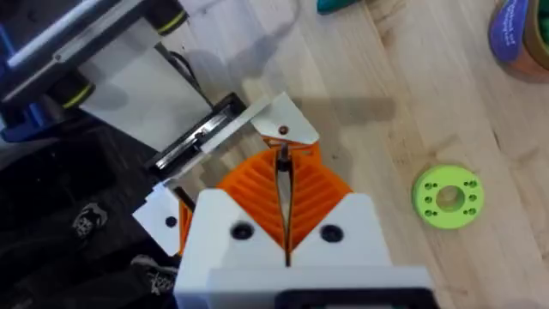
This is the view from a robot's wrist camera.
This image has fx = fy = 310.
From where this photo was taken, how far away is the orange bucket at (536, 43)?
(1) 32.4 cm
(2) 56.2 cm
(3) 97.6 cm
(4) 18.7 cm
(1) 32.4 cm
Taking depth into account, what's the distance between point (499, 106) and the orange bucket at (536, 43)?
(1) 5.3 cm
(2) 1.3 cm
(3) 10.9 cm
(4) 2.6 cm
(3) 10.9 cm
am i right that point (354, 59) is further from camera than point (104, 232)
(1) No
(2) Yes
(1) No
